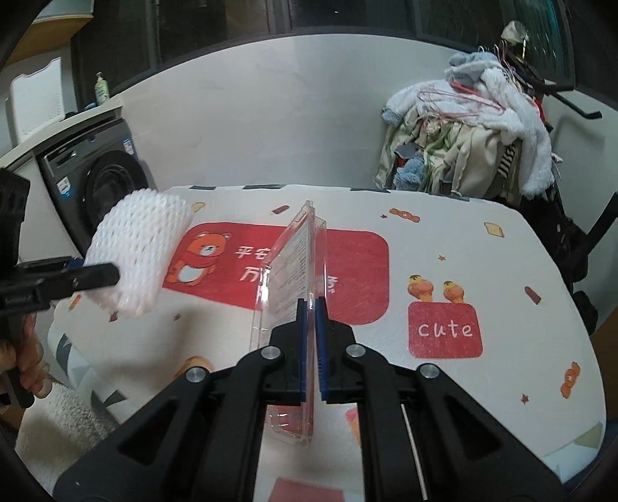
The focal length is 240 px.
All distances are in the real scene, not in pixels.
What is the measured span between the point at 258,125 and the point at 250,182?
316mm

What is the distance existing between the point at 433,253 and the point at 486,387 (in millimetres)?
215

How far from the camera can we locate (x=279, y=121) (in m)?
1.020

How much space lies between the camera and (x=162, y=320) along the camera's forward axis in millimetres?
274

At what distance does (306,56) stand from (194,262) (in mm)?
1011

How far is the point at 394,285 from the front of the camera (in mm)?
292

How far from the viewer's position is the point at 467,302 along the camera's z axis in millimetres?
250

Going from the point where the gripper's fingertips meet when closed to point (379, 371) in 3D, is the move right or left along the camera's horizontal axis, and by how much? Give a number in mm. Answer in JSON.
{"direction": "right", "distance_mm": 22}

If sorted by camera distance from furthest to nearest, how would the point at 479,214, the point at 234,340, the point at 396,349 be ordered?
the point at 479,214
the point at 234,340
the point at 396,349

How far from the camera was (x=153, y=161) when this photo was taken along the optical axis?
1.085 metres

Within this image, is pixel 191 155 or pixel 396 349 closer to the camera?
pixel 396 349

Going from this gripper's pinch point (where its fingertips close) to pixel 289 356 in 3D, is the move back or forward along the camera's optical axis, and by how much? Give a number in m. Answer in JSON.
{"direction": "back", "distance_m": 0.051}

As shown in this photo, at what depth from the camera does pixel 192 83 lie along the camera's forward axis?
84.9 cm

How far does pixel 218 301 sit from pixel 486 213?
52.6 cm

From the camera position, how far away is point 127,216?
161mm

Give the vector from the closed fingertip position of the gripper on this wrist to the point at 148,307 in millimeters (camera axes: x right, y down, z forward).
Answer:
(-125, 9, 19)

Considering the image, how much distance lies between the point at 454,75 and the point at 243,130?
1.019m

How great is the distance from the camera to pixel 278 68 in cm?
85.3

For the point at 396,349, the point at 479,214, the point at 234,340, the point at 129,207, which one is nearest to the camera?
the point at 129,207

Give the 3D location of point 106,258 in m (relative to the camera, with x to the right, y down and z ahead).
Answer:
(-0.163, 0.009, 0.140)

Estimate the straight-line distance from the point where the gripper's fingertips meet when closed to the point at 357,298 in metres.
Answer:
0.166

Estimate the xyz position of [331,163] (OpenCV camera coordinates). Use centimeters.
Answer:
(11.2, -43.1, 116.2)

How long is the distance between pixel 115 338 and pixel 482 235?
2.065ft

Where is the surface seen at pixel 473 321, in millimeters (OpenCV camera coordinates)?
(200, 90, 228)

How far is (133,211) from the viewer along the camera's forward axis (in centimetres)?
16.6

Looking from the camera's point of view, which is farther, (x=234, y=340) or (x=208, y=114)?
(x=208, y=114)

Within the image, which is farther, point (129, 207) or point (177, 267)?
point (177, 267)
